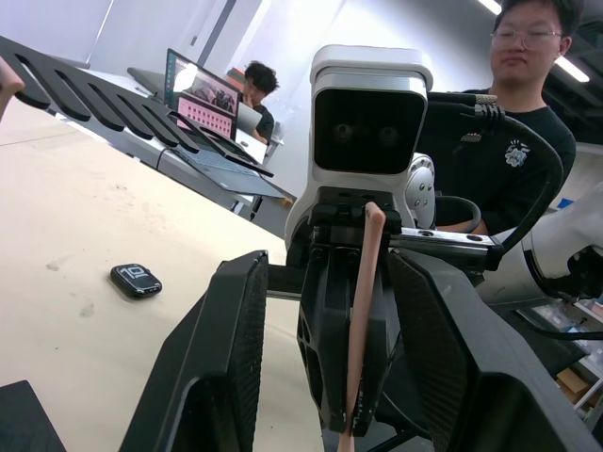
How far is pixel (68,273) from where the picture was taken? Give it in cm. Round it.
approximately 30 cm
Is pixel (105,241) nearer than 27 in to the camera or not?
yes
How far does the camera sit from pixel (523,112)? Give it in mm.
approximately 883 mm
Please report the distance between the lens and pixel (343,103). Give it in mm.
approximately 131 mm
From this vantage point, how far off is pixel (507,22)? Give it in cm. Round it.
approximately 87 cm
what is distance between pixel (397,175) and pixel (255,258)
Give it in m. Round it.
approximately 0.08 m
